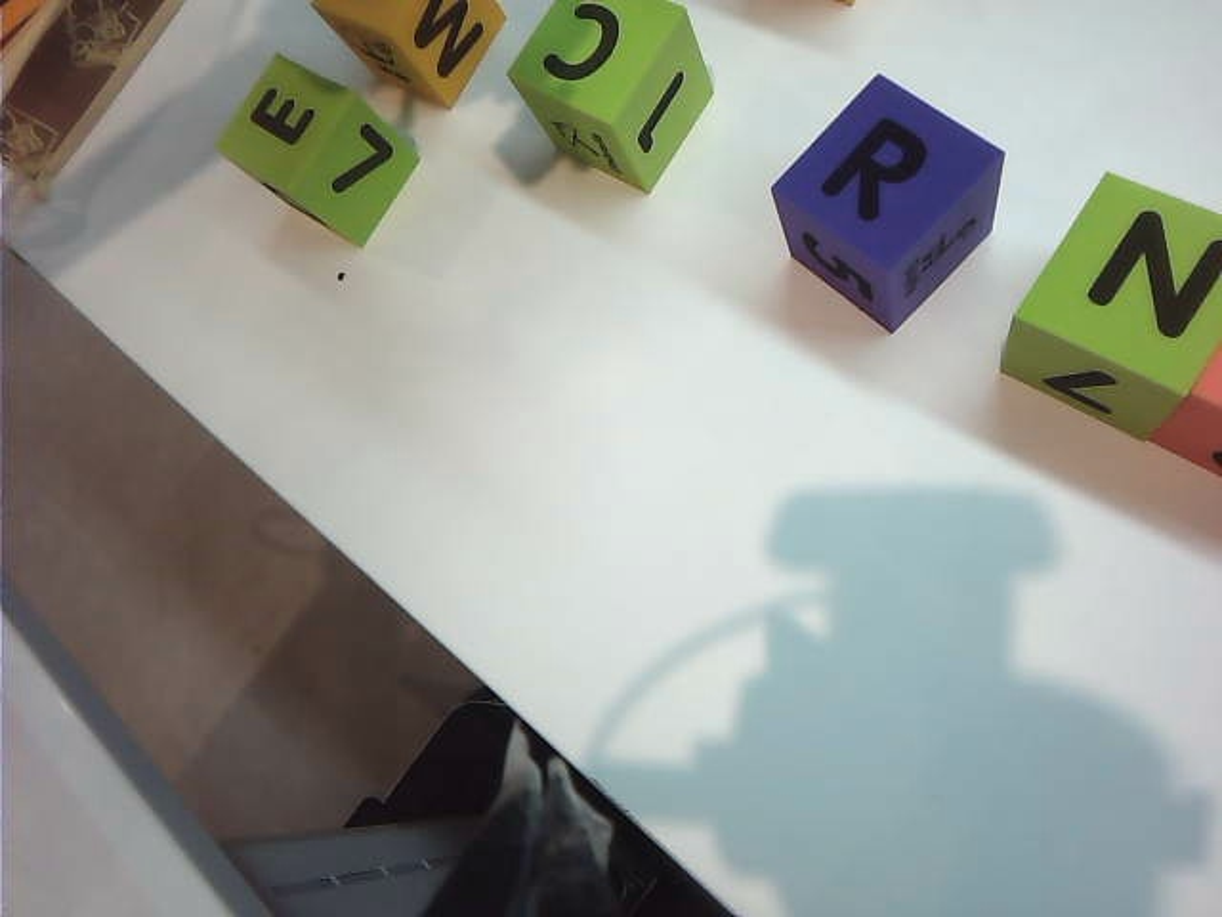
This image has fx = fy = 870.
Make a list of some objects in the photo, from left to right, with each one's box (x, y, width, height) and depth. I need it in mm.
green letter block: [218, 55, 200, 190], 355 mm
green letter block: [510, 0, 202, 191], 314 mm
purple letter block: [773, 76, 231, 255], 271 mm
green letter block: [1002, 174, 220, 265], 242 mm

